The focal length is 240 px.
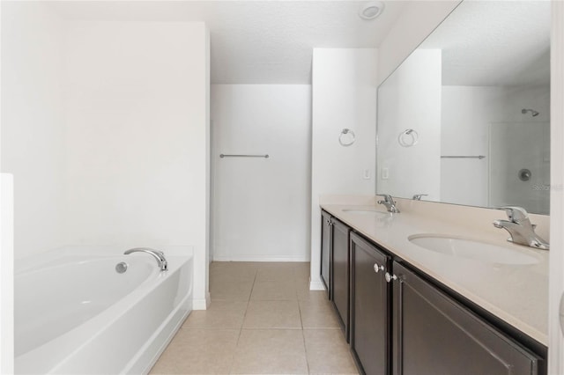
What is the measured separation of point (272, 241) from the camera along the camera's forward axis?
3.25m

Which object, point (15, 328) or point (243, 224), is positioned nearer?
point (15, 328)

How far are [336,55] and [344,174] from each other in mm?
1158

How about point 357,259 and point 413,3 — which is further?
point 413,3

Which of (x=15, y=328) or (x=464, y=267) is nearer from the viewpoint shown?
(x=464, y=267)

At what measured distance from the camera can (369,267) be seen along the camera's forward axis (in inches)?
42.2

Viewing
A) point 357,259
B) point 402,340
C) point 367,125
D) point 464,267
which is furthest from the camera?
point 367,125

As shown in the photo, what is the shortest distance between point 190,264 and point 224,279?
75 centimetres

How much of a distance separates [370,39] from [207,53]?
146 cm

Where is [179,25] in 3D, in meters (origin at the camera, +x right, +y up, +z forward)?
(-0.84, 1.33, 1.99)

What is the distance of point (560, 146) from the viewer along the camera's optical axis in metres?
0.31

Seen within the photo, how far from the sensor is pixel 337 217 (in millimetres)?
1688

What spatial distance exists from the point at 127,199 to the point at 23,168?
635mm

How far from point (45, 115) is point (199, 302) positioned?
72.2 inches

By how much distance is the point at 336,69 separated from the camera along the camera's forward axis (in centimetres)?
237

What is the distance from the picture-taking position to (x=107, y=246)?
1.99 meters

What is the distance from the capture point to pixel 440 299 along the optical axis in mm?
610

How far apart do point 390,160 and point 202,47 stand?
186 centimetres

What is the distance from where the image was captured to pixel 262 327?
1731 mm

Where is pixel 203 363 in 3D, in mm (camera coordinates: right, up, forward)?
(-449, -1006, 1385)

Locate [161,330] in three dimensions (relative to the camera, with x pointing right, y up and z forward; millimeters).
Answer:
(-731, -870, 1478)

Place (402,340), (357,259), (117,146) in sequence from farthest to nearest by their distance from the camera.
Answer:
(117,146)
(357,259)
(402,340)

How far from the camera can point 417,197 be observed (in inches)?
68.4
